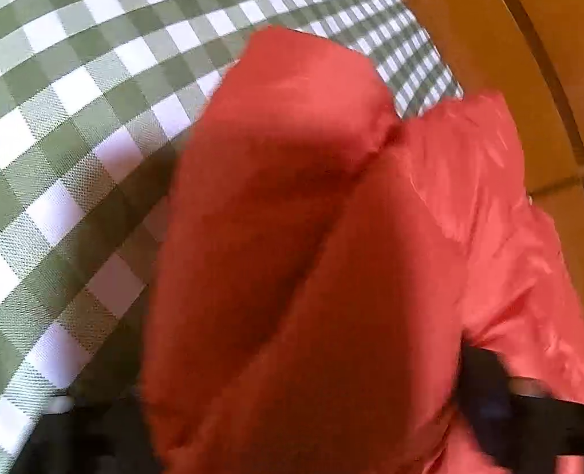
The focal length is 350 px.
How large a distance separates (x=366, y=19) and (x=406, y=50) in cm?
6.6

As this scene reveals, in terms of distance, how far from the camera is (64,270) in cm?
8.0

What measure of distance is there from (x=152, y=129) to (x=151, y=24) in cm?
4.9

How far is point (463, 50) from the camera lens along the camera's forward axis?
37.9 centimetres

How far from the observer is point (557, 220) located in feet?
1.55

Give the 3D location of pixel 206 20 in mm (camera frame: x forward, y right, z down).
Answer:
(134, -42, -95)

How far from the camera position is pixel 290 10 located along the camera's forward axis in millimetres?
182

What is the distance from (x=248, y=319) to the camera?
8.0cm

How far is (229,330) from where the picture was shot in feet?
0.26

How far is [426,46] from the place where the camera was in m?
0.34

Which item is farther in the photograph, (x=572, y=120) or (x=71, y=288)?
(x=572, y=120)

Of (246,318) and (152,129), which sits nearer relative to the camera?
(246,318)

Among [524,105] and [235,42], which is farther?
[524,105]

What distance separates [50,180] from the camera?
3.22 inches

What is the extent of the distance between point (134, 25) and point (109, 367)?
0.386 feet

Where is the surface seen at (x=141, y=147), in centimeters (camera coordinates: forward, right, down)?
(10.4, -4.9, -2.8)

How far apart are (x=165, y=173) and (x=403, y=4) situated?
380 millimetres
